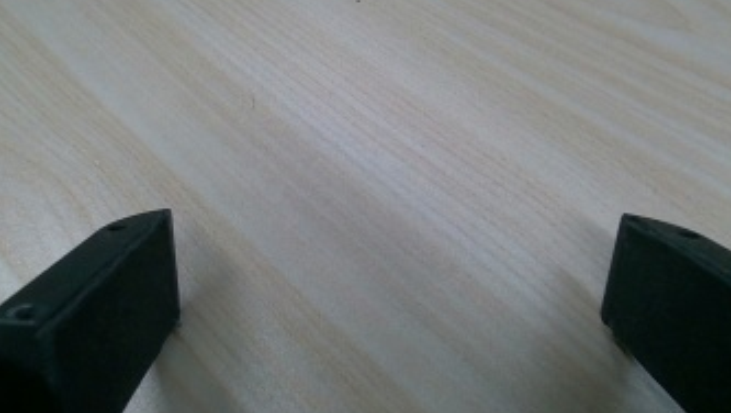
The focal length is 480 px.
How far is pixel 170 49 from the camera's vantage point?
12.9cm

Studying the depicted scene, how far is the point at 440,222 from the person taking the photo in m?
0.109

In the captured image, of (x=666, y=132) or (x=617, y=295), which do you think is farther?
(x=666, y=132)

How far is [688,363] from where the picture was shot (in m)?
0.064

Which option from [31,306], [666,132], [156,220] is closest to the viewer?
[31,306]

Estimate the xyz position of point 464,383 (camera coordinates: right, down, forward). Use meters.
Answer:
(0.019, 0.034, 0.094)

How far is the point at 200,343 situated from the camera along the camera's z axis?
0.311ft

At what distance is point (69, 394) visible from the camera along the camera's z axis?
56mm

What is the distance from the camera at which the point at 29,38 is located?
0.424 ft

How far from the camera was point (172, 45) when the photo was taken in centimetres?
13.0

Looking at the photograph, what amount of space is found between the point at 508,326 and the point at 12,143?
4.91 inches

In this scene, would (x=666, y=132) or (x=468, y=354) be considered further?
(x=666, y=132)

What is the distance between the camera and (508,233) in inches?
4.27

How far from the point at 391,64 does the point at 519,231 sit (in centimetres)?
5.6

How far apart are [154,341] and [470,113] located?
0.295 ft

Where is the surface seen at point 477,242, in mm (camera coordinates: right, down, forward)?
(25, 8, 107)

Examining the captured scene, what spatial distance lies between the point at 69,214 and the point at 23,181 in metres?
0.016

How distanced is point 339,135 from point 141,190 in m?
0.049

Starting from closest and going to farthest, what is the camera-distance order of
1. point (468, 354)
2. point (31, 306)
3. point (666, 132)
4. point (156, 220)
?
point (31, 306) < point (156, 220) < point (468, 354) < point (666, 132)

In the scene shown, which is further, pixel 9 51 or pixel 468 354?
pixel 9 51

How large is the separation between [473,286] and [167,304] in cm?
6.1

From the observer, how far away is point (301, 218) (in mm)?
108

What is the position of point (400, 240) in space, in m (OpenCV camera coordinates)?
(0.008, 0.008, 0.107)
